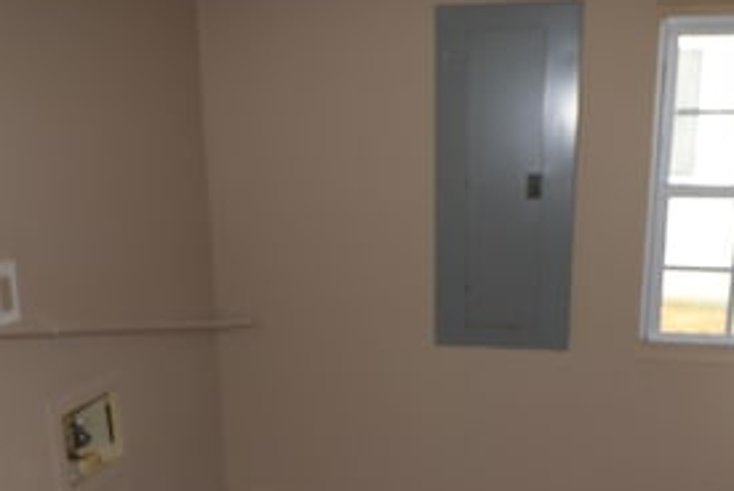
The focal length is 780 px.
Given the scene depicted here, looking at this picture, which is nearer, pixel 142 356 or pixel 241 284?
pixel 142 356

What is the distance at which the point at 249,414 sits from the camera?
256 centimetres

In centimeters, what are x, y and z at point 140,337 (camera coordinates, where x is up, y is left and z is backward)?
(-25, 60, -211)

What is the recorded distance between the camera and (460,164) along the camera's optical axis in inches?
90.2

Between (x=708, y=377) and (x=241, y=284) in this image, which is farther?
(x=241, y=284)

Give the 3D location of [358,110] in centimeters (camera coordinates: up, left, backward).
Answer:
(38, 1, -236)

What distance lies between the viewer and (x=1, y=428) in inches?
62.2

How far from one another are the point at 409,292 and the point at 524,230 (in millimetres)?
392

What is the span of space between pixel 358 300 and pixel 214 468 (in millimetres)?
747

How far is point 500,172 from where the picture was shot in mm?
2259

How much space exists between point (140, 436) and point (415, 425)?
826mm

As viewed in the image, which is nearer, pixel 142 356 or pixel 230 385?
pixel 142 356

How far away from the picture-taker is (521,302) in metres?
2.27

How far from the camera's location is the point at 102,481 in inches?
75.3

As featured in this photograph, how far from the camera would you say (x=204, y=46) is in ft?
8.11

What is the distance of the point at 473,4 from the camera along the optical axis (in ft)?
7.35

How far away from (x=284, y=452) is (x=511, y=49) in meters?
1.43

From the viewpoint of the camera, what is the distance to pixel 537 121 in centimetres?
222

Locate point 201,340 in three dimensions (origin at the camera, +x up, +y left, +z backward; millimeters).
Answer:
(-305, 509, -2455)

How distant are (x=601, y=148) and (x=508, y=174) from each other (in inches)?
10.5

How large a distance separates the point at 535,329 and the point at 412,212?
0.50 m
